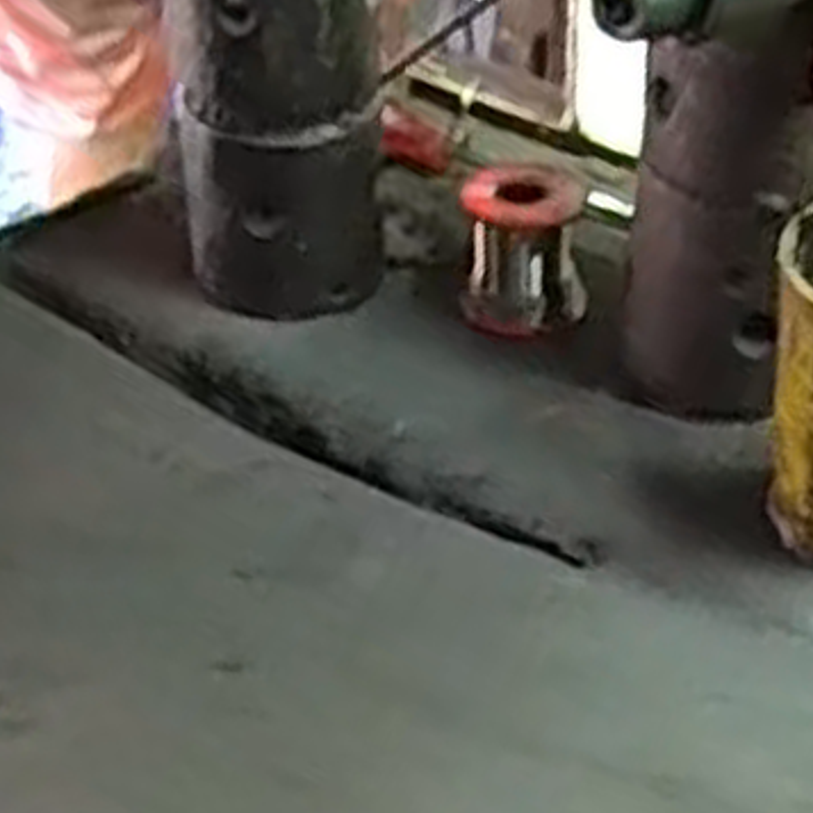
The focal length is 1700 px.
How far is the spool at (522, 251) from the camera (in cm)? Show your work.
Edges: (522, 164), (522, 339)
Physical size ≈ 7.4 cm
Size in pixels = 339 - 164 = 175 px
Depth = focal length × physical size / size in pixels = 1700 × 7.4 / 175 = 71.9 cm
